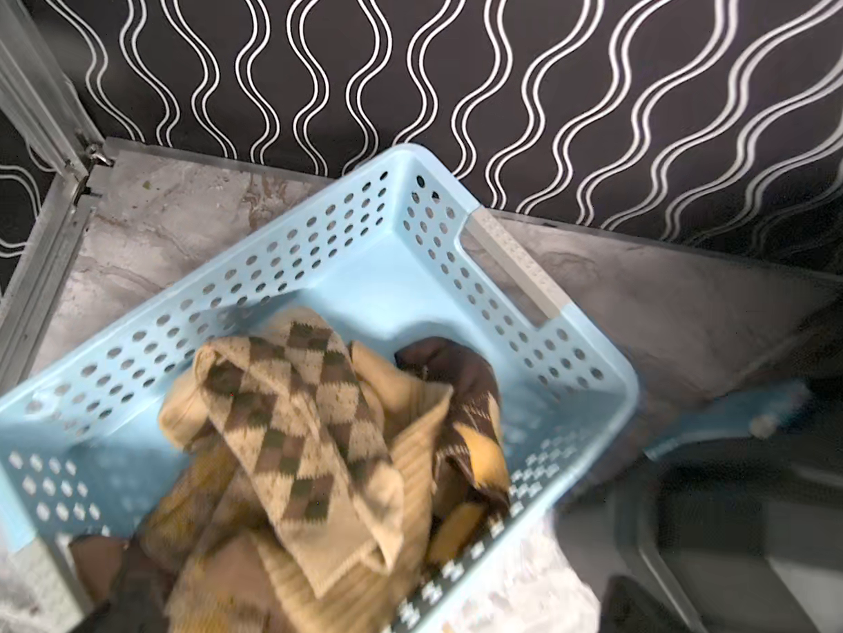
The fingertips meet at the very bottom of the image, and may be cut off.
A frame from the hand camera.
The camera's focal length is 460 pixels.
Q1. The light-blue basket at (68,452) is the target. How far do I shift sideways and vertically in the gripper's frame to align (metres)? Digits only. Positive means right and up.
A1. [-0.188, -0.092]

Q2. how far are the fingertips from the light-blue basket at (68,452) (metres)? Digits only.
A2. 0.262

